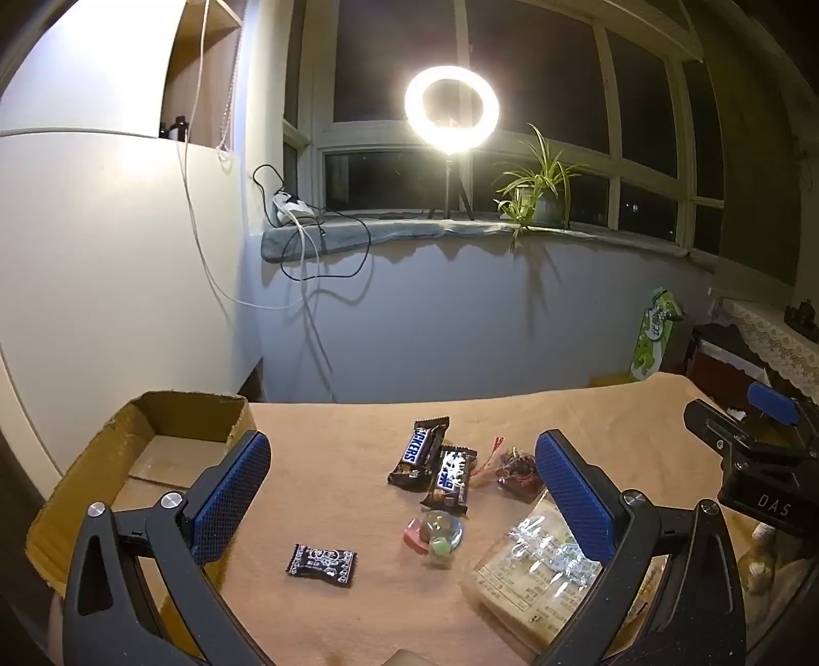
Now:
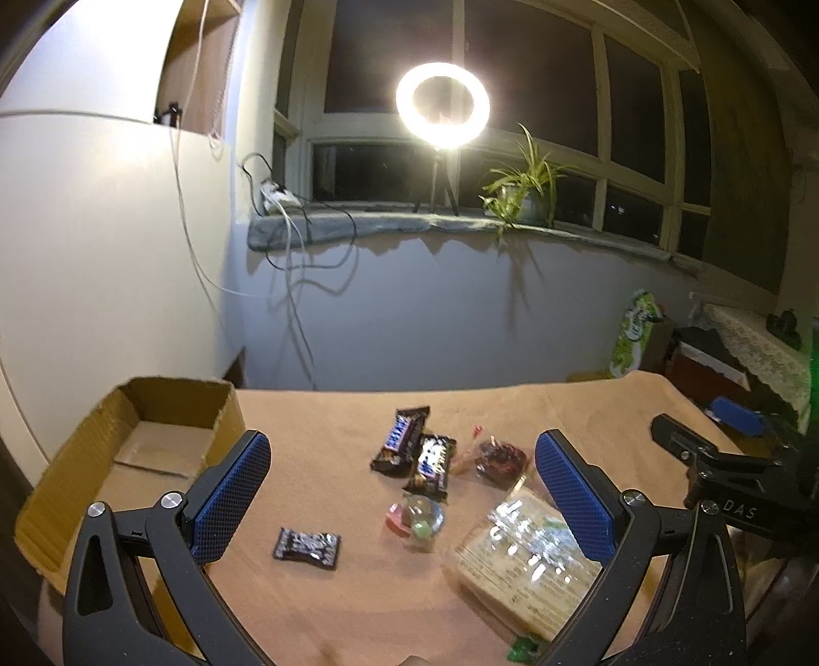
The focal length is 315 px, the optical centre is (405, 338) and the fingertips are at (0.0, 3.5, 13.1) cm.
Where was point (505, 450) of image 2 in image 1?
[527, 461]
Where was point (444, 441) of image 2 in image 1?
[463, 453]
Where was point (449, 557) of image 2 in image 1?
[467, 575]
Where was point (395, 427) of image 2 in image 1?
[414, 439]
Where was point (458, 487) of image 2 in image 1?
[479, 501]
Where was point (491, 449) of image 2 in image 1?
[512, 460]
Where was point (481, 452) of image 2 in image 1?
[502, 463]
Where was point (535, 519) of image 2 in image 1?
[558, 535]
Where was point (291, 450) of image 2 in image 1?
[306, 464]
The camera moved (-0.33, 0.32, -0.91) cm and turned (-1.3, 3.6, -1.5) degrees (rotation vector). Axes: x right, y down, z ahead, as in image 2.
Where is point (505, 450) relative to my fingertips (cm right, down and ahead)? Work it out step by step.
Match in image 1: (527, 461)
Lens distortion: too large to triangulate
Depth by eye ≈ 25.7 cm
Right of the camera ≈ 9.0 cm
Down from the camera ≈ 9.9 cm
Offset = (right, down, depth) − fingertips = (9.0, 9.9, 25.7) − (0.0, 3.5, 13.1) = (9.0, 6.4, 12.6) cm
Would the fingertips close on that exact spot? no
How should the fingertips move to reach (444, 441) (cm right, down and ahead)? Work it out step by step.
Match in image 1: (463, 453)
Lens distortion: small
Without the rotation = (463, 453) rotated by (1.3, -3.6, 1.5) degrees = (439, 445)
Parallax in x = 439 − 444 = -5 px, too small to triangulate
Depth by eye ≈ 29.2 cm
Right of the camera ≈ 3.8 cm
Down from the camera ≈ 10.0 cm
Offset = (right, down, depth) − fingertips = (3.8, 10.0, 29.2) − (0.0, 3.5, 13.1) = (3.8, 6.5, 16.1) cm
Would the fingertips close on that exact spot? no
